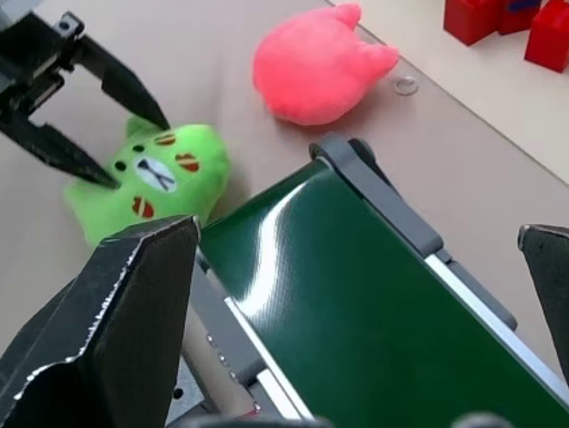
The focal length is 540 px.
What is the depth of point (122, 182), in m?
0.309
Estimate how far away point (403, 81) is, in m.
0.401
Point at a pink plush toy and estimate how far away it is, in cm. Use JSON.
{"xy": [313, 69], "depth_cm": 35.5}
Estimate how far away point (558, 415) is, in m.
0.194
